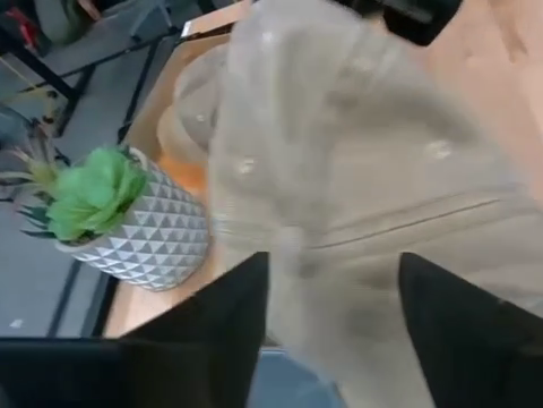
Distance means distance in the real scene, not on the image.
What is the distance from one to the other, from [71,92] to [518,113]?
334.3 cm

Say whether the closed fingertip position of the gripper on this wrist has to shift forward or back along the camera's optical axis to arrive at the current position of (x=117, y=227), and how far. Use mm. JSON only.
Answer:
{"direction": "forward", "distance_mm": 262}

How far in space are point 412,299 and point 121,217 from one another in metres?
0.333

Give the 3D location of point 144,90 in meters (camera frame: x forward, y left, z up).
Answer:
(2.670, 0.893, 0.804)

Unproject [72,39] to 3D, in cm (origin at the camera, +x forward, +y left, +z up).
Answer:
(353.7, 182.7, 152.4)

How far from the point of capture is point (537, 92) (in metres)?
0.384

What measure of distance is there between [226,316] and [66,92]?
3467 mm

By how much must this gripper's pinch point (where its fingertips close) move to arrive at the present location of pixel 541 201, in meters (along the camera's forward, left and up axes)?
(0.213, -0.234, 0.023)

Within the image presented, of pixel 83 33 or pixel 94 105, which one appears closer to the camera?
pixel 94 105

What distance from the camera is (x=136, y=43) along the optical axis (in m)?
3.059

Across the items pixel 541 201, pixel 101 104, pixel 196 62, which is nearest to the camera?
pixel 541 201

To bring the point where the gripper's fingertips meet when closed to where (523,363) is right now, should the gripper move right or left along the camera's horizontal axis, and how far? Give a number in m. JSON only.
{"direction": "right", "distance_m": 0.019}

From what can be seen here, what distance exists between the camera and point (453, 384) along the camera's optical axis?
0.239ft

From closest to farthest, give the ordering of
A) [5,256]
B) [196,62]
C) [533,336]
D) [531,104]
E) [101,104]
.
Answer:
[533,336] → [531,104] → [196,62] → [5,256] → [101,104]

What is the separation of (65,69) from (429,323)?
388.7cm

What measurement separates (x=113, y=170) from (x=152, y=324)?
1.141 ft

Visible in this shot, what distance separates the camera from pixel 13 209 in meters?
2.541

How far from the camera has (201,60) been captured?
1.673 ft

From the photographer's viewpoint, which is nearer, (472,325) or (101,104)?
(472,325)

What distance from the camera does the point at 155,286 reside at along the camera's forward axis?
45.2 centimetres

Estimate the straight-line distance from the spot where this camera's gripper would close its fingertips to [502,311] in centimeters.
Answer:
4.9

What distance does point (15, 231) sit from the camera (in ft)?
7.841

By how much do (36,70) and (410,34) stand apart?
3342mm

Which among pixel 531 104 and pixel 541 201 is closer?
pixel 541 201

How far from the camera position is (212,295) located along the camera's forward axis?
7.6 centimetres

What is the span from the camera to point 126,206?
375 millimetres

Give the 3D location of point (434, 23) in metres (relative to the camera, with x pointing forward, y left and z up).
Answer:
(0.217, -0.100, 0.111)
